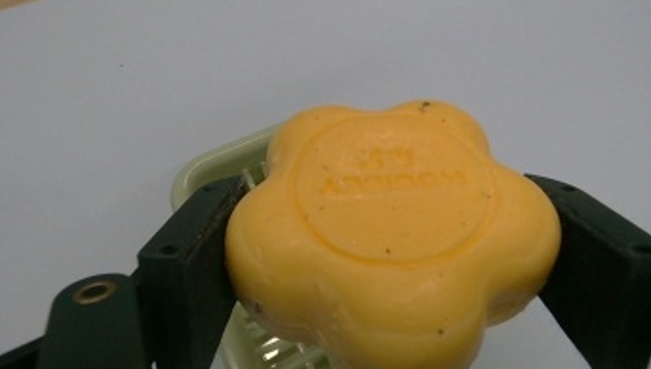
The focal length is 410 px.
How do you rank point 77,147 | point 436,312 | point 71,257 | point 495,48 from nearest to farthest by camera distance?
1. point 436,312
2. point 71,257
3. point 77,147
4. point 495,48

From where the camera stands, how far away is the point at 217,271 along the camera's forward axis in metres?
0.08

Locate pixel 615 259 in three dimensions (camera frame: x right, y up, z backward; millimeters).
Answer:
(48, -13, -67)

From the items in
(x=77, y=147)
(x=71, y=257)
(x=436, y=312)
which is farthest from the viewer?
(x=77, y=147)

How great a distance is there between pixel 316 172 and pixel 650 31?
11.40 inches

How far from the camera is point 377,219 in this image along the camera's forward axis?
7.0 centimetres

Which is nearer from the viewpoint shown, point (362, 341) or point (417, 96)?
point (362, 341)

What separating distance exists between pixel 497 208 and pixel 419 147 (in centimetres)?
1.8

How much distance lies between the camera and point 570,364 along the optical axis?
166mm

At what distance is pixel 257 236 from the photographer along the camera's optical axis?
72 mm

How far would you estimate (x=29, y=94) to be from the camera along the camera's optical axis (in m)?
0.25

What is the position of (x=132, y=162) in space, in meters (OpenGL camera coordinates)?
(-0.102, 0.012, -0.222)

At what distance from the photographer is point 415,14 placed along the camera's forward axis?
0.881 feet

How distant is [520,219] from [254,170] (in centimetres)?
14.0

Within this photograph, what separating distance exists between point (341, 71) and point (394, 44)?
0.132ft

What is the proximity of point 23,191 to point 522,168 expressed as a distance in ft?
0.84

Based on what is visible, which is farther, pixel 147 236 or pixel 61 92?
pixel 61 92

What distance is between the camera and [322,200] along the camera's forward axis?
0.07m

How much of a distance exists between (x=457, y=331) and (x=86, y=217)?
0.20 meters

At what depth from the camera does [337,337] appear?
65 millimetres

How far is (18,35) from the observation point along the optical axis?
272mm

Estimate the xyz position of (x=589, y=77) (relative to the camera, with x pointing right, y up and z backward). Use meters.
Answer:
(0.156, 0.064, -0.237)

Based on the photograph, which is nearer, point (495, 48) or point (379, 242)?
point (379, 242)
